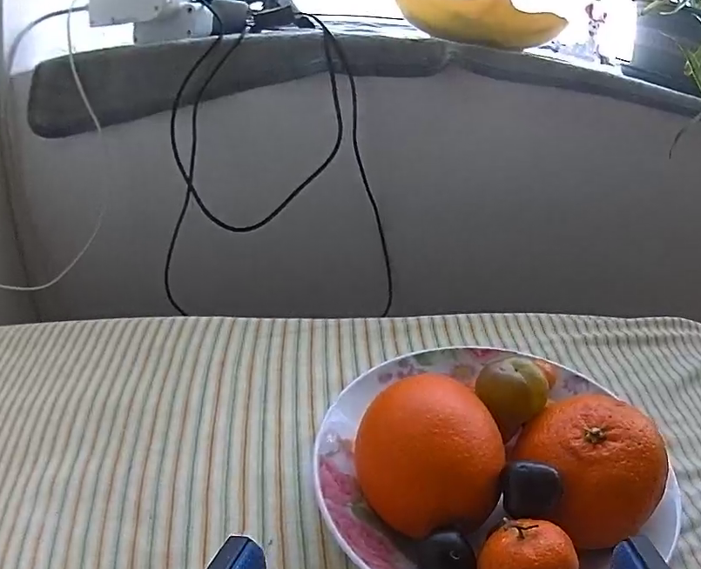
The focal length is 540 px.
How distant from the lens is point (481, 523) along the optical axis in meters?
0.196

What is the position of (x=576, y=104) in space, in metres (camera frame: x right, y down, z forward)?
(0.220, -0.196, 0.498)

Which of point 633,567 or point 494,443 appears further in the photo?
point 494,443

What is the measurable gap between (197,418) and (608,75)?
1.638ft

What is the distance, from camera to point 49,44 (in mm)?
488

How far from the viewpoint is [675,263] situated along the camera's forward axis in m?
0.588

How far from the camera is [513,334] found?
0.374m

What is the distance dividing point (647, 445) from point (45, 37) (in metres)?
0.662

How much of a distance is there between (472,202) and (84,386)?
1.335ft

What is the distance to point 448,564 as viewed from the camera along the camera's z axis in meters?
0.175

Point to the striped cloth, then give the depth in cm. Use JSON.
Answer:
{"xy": [57, 475], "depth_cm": 25.2}

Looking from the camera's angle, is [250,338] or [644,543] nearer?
[644,543]

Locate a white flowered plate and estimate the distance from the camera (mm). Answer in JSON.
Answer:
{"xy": [333, 466], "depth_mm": 228}

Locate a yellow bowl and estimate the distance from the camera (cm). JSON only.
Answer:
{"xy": [480, 20], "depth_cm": 46.4}

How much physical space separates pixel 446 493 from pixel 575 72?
462mm

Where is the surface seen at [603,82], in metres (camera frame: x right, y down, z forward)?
(0.247, -0.224, 0.487)

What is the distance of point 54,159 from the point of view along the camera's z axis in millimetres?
490

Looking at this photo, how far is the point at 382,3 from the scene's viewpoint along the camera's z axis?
1.144 meters

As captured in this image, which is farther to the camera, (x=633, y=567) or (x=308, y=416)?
(x=308, y=416)

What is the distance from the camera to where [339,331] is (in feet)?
1.219

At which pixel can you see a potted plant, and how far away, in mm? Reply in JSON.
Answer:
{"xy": [697, 36], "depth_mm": 431}

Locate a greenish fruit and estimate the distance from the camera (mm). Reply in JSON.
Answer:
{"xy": [512, 388], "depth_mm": 229}

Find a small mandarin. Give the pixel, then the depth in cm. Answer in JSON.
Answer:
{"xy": [528, 564], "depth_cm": 15.6}
